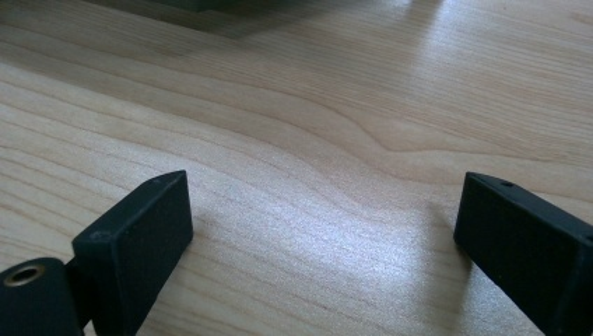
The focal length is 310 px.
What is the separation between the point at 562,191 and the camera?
0.135m

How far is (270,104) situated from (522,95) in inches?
5.39

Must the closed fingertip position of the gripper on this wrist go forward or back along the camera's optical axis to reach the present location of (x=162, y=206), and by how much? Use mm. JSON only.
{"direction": "back", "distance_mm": 37}

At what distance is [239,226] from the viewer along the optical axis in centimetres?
12.3

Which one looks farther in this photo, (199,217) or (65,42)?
(65,42)

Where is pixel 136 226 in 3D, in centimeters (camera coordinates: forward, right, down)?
(6.5, -3.4, 1.3)

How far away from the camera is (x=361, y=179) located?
136 millimetres

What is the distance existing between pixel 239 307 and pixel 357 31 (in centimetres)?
16.8

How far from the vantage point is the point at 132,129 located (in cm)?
14.6

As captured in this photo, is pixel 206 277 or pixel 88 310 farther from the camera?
pixel 206 277

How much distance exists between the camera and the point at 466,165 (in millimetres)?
141

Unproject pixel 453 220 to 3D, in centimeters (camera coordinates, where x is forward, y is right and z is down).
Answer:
(12.5, 6.5, 2.2)

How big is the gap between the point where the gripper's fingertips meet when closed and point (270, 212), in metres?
0.026

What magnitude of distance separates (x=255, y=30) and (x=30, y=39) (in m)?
0.132

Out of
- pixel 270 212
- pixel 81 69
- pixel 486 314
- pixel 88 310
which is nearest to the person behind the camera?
pixel 88 310

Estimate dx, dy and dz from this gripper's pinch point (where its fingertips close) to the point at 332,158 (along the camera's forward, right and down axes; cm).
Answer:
(2.9, 0.8, -1.1)

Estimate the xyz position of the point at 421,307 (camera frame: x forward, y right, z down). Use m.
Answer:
(0.108, 0.045, 0.050)

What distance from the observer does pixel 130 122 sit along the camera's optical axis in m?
0.148

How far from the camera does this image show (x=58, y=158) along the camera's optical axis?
137 mm

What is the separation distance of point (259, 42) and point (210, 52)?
0.030 metres

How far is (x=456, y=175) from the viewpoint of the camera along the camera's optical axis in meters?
0.138

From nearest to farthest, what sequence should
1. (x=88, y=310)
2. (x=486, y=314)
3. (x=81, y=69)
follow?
(x=88, y=310), (x=486, y=314), (x=81, y=69)

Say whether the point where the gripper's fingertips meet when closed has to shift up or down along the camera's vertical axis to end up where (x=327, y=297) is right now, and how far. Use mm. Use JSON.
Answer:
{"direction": "down", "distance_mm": 41}

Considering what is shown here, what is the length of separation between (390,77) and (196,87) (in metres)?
0.106

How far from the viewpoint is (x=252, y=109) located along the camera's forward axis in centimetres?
15.5

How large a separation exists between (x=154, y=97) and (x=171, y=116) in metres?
0.017
